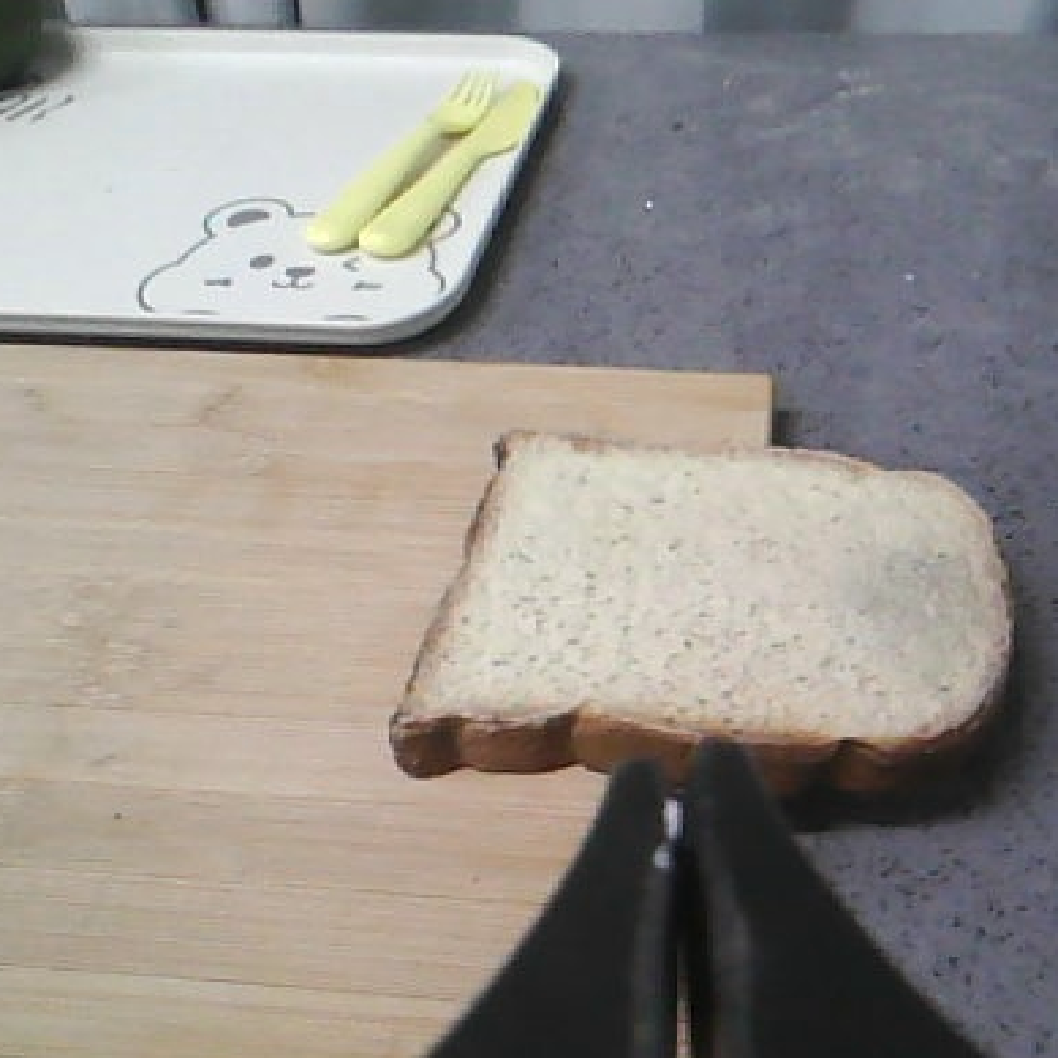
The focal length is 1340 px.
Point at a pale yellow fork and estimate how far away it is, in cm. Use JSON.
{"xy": [335, 232], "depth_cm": 51.5}
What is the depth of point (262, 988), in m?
0.265
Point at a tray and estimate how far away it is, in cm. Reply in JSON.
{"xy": [129, 194], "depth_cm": 55.6}
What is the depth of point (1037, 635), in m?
0.354
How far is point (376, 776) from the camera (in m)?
0.304
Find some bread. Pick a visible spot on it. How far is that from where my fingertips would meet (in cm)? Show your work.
Where the fingertips would meet: pixel (703, 855), depth ≈ 11.7 cm
Bread: pixel (790, 602), depth ≈ 32.0 cm
Ahead = object depth - fingertip depth = 32.0 - 11.7 = 20.3 cm
Right of the fingertips ≈ 2.6 cm
Down from the fingertips ≈ -0.5 cm
Distance = sqrt(ahead^2 + right^2 + down^2) = sqrt(20.3^2 + 2.6^2 + (-0.5)^2) = 20.5 cm
